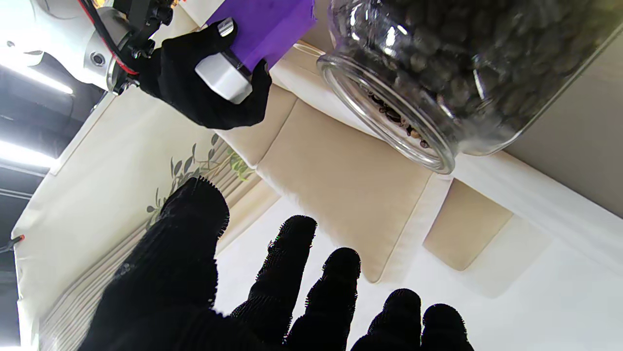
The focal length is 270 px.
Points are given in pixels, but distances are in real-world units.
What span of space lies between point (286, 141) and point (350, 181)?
208 mm

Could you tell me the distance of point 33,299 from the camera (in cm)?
71.7

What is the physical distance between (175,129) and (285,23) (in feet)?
1.944

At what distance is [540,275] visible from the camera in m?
0.322

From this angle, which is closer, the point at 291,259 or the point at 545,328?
the point at 291,259

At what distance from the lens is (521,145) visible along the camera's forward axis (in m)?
0.324

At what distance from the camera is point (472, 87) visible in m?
0.103

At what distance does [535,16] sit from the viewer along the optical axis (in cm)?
9.5

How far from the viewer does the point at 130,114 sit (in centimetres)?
79.2

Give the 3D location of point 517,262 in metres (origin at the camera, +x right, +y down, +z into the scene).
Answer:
(0.272, 0.096, 0.337)

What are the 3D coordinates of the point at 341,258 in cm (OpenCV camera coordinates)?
(1.7, 3.3, 12.4)

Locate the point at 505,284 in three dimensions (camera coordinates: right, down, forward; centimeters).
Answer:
(25.7, 12.5, 33.7)

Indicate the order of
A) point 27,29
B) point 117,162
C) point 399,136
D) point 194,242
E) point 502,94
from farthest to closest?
point 117,162, point 27,29, point 399,136, point 502,94, point 194,242

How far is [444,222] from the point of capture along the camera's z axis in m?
0.393

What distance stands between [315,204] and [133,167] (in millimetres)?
570

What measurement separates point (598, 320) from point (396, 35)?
0.399 meters

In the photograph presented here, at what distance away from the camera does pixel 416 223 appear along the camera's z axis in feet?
1.345

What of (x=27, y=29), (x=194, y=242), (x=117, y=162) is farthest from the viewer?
(x=117, y=162)

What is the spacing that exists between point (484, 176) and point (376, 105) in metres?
0.283

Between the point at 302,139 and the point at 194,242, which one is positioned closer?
the point at 194,242

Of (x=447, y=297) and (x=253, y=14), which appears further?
(x=447, y=297)

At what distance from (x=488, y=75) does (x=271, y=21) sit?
9.05 inches

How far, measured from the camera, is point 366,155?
1.550 feet
